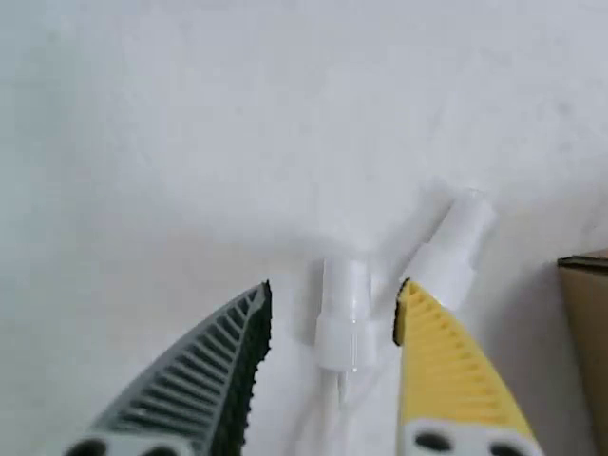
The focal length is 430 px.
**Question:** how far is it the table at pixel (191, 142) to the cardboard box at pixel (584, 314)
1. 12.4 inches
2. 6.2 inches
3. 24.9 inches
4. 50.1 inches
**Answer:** 2

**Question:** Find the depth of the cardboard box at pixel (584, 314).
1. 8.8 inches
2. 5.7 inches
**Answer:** 2

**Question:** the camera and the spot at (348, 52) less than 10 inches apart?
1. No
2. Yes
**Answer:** 2

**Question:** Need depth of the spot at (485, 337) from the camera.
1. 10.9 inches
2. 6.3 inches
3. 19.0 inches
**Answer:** 2

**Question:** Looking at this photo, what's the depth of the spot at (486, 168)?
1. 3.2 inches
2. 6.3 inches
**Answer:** 2

